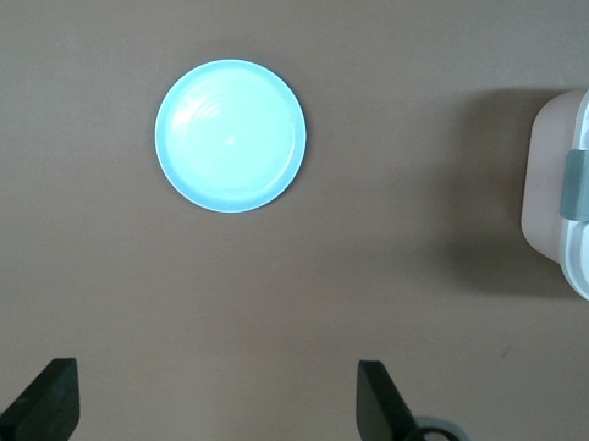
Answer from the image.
The light blue plate is roughly one hundred eighty-five millimetres across.
